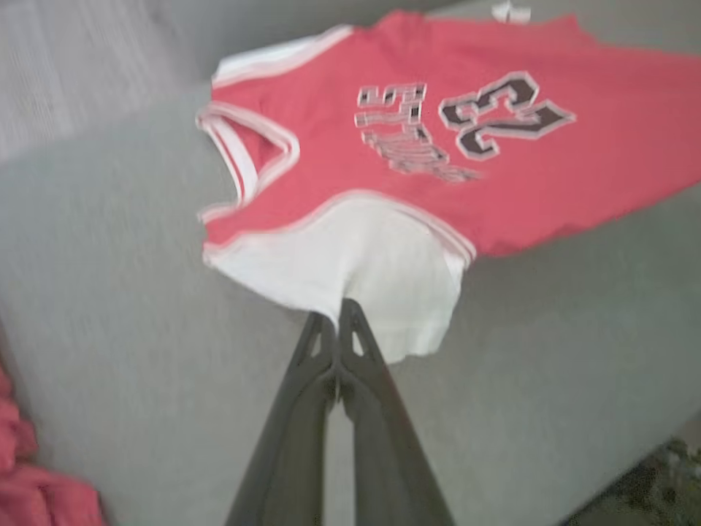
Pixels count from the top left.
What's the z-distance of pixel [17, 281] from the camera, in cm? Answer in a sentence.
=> The camera is separated from pixel [17, 281] by 27.6 cm.
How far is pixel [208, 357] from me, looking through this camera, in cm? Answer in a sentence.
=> Pixel [208, 357] is at a depth of 26.9 cm.
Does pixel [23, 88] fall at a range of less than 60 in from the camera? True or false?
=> true
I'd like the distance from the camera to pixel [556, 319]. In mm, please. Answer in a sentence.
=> Pixel [556, 319] sits 316 mm from the camera.
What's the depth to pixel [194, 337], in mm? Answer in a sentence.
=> From where the picture was taken, pixel [194, 337] is about 273 mm away.
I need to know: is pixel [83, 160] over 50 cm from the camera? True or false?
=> false
